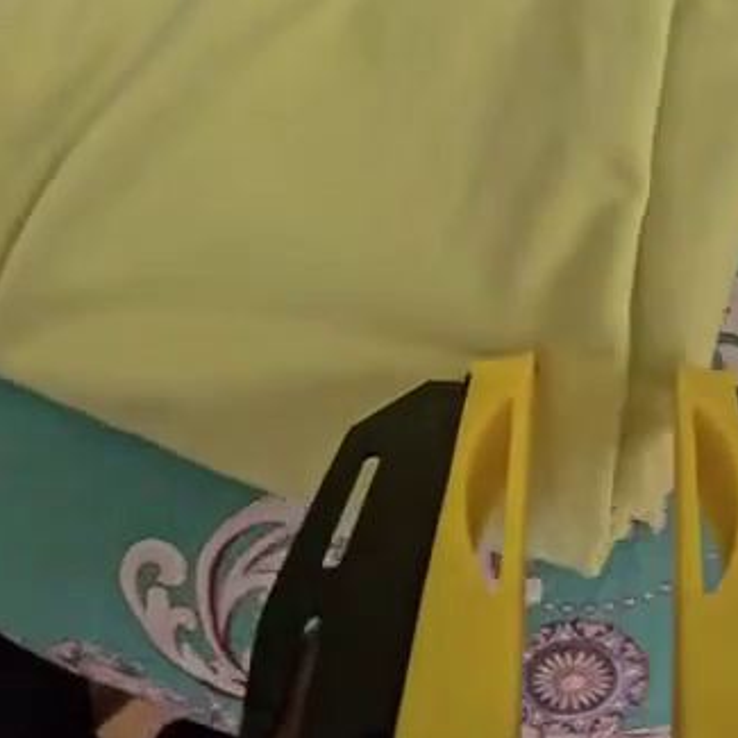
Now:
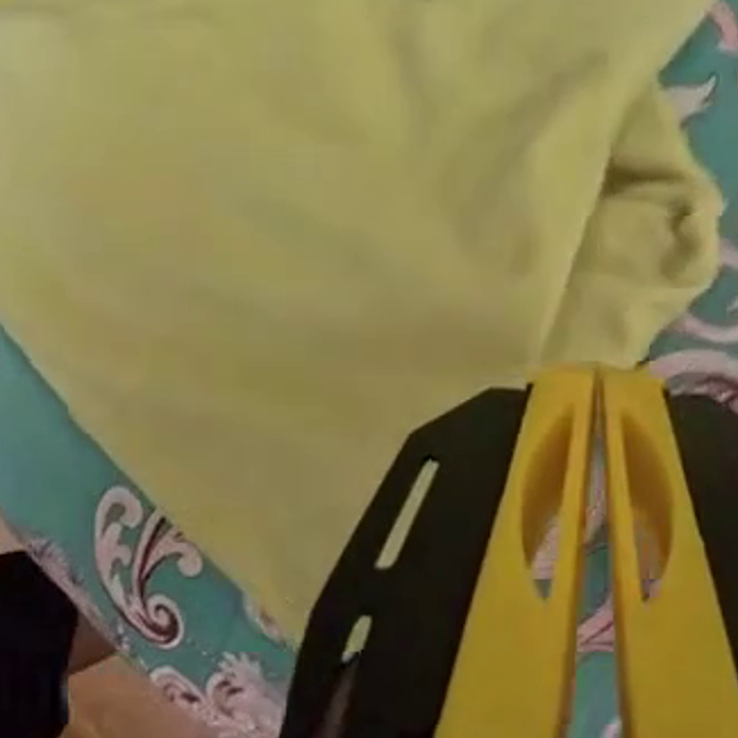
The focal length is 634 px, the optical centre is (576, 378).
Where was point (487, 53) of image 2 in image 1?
out of view
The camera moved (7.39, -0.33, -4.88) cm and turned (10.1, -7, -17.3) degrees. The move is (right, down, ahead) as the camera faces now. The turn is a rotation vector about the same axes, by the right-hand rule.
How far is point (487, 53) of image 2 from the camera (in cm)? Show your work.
In image 1: out of view, so can't triangulate
Estimated depth ~ 23.4 cm
